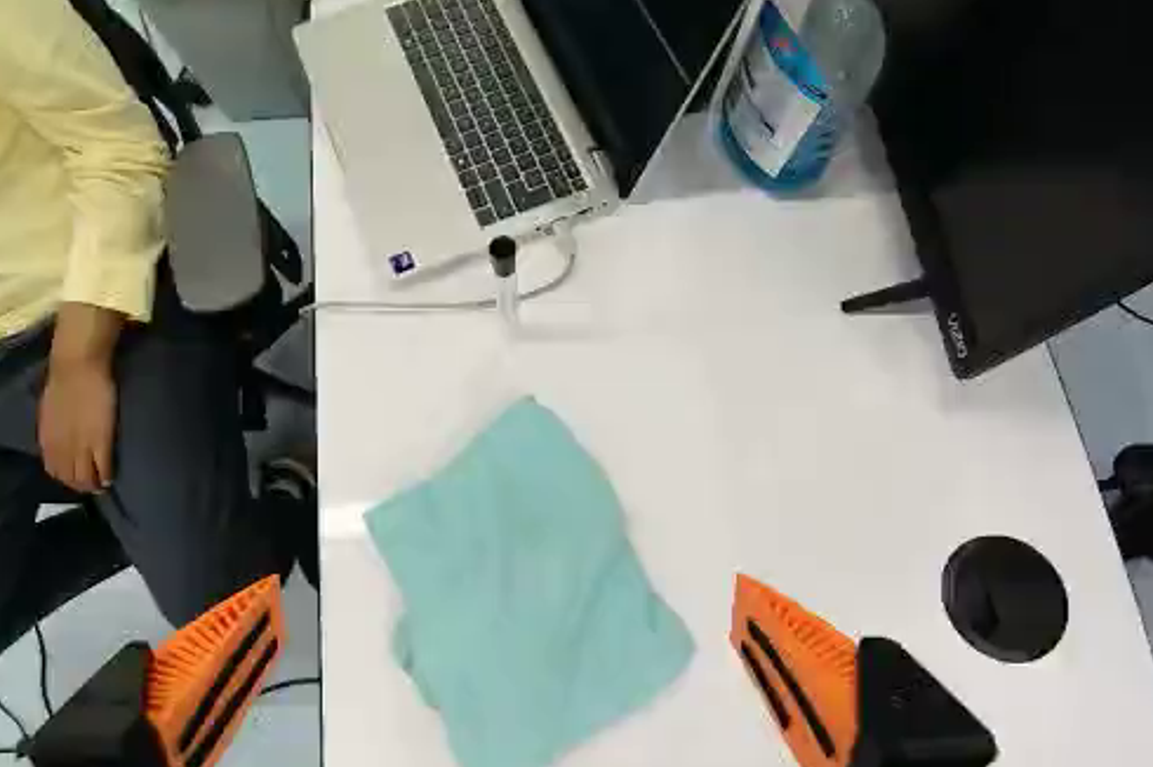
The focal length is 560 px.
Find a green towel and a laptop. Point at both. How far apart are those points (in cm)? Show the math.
Green towel: at (537, 596), depth ≈ 41.0 cm
Laptop: at (431, 137), depth ≈ 51.7 cm
Difference in the image plane ≈ 40.6 cm
Depth difference = 51.7 − 41.0 = 10.7 cm
Distance = √(difference in the image plane² + depth difference²) = √(40.6² + 10.7²) = 42.0 cm
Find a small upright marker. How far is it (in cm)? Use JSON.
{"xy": [504, 278], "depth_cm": 39.2}
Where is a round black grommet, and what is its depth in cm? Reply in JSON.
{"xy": [1005, 598], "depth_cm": 40.2}
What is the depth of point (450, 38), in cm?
54.1
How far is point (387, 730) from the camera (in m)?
0.41
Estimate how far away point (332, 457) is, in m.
0.46
